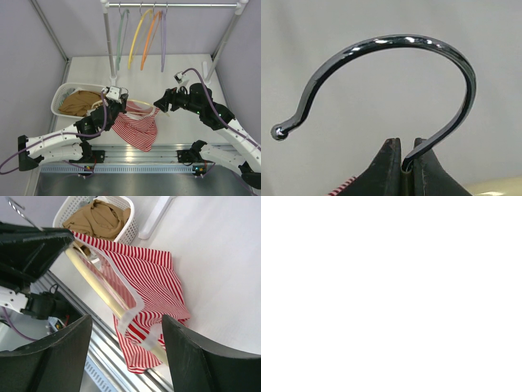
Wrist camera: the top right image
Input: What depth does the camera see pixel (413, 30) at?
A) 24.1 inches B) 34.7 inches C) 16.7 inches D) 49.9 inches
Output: A) 24.1 inches
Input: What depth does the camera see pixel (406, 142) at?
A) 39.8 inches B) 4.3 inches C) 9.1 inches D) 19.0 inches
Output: D) 19.0 inches
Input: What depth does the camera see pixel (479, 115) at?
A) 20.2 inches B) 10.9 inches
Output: A) 20.2 inches
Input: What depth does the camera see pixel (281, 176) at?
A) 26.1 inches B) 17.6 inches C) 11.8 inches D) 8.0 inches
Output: B) 17.6 inches
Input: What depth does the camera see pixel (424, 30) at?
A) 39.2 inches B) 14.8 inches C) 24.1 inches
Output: C) 24.1 inches
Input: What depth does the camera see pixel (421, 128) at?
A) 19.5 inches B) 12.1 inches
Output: A) 19.5 inches
